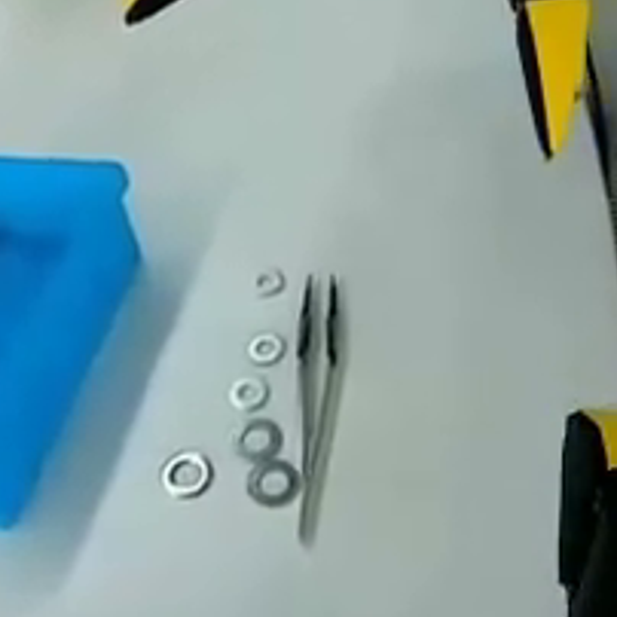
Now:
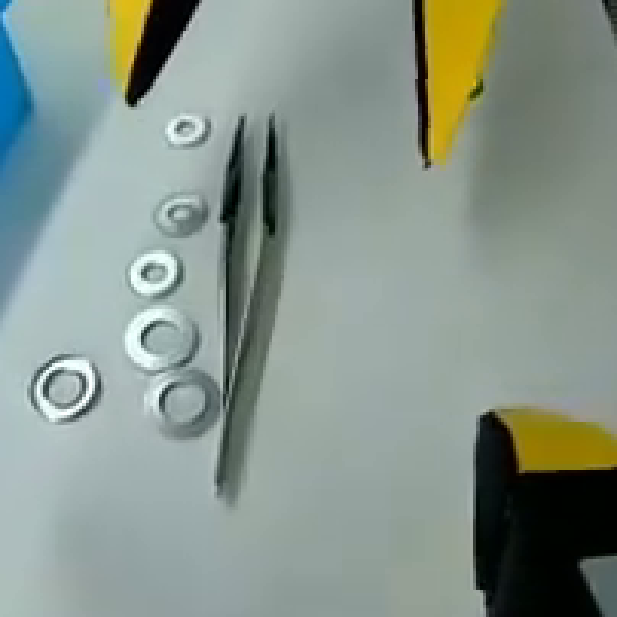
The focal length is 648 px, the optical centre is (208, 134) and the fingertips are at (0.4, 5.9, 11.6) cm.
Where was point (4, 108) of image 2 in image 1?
[120, 263]
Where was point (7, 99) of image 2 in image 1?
[122, 256]
